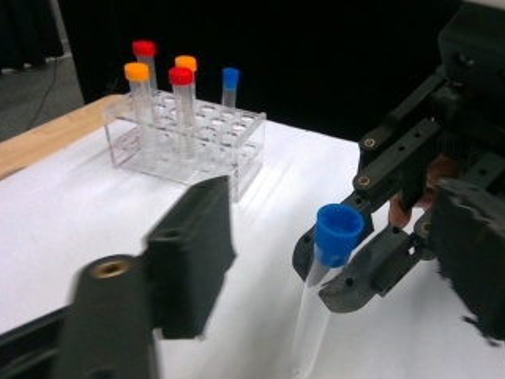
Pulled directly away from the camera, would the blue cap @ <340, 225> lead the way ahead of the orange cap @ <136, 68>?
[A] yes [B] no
B
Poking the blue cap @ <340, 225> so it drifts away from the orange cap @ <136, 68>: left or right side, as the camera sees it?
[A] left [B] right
A
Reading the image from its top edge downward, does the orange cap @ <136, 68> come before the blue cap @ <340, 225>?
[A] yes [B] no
A
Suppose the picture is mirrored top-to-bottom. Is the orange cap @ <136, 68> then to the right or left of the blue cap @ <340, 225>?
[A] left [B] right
A
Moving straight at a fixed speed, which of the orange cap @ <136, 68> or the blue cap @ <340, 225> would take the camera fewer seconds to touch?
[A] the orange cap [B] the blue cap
B
